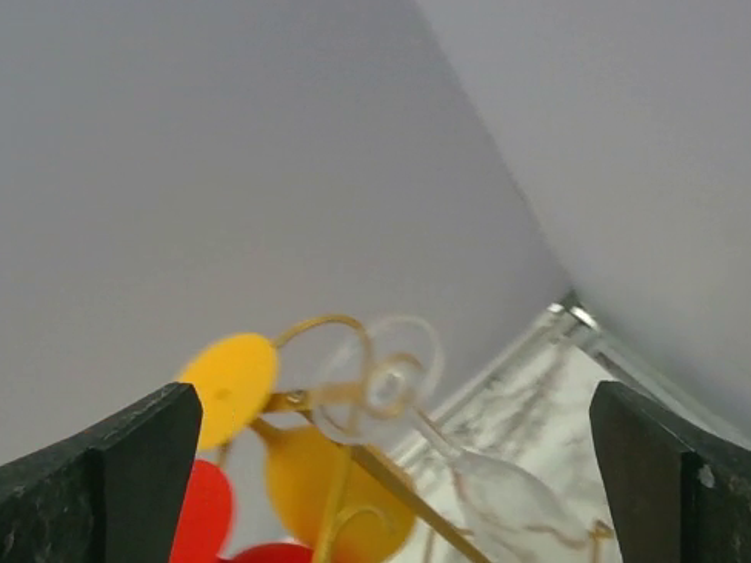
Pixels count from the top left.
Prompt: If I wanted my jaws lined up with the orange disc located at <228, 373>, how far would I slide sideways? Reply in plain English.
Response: 10.1 cm left to line up with the orange disc located at <228, 373>.

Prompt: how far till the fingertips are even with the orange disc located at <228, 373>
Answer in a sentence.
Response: That'd be 13.0 cm.

